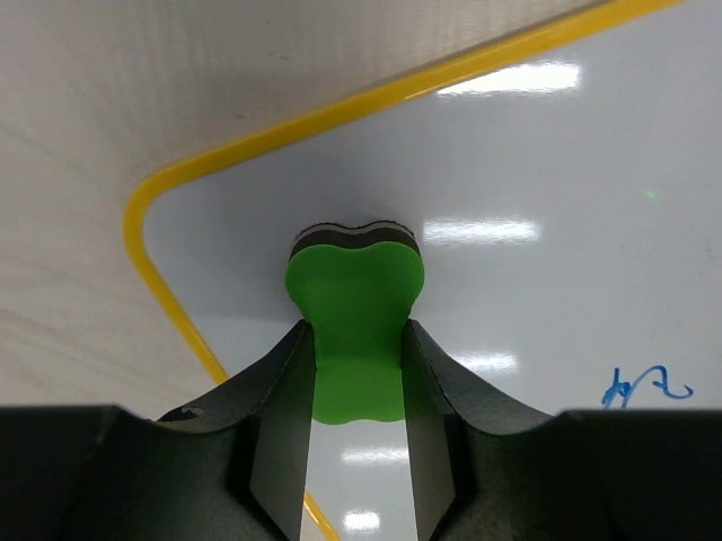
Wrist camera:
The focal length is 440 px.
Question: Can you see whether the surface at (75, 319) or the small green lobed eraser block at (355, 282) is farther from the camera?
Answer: The surface at (75, 319)

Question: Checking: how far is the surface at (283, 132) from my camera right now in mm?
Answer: 121 millimetres

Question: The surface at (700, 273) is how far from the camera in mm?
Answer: 140 millimetres

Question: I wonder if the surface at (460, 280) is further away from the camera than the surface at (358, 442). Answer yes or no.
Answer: No

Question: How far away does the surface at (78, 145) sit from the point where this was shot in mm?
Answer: 123 millimetres

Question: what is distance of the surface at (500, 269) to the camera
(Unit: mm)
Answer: 141 millimetres

